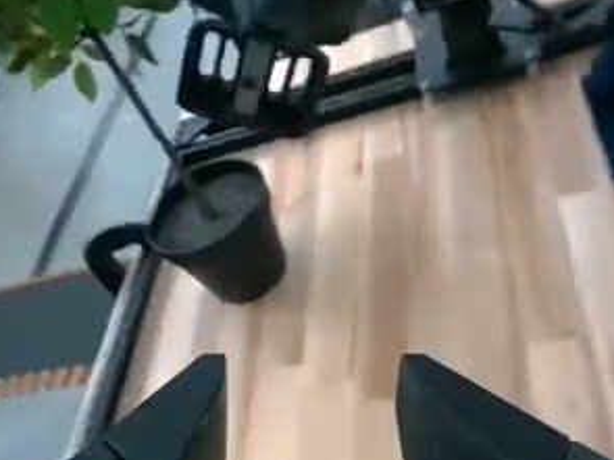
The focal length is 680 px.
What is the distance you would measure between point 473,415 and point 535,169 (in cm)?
58.2

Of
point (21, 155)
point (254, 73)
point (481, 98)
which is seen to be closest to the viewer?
point (254, 73)

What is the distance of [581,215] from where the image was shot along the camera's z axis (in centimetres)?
57.2

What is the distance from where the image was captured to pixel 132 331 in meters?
0.676

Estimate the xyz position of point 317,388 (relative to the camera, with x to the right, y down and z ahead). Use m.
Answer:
(0.008, 0.130, 0.549)

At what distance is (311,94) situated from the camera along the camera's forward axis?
27.3cm

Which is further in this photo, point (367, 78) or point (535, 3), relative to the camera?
point (367, 78)

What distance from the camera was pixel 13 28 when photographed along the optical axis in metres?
0.433

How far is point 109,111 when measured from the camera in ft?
10.920

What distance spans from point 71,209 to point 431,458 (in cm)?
289.2

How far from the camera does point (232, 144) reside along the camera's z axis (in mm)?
846

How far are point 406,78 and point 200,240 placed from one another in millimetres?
330

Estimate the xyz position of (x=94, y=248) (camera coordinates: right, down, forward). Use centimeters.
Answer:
(-24.2, 2.1, 75.5)

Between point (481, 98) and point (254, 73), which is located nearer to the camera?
point (254, 73)

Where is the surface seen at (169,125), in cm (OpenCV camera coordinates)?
(-58.7, -44.0, 287.0)

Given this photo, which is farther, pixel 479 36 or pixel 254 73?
pixel 479 36

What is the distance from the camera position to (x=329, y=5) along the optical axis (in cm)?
19.8

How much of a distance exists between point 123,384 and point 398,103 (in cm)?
43.2

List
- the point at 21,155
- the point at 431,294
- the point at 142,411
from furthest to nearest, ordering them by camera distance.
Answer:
the point at 21,155 > the point at 431,294 > the point at 142,411

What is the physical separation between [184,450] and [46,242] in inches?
110.80

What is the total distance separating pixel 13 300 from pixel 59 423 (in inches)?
29.53

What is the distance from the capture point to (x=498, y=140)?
2.222 feet

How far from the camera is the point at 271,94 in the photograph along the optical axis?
27.4 cm
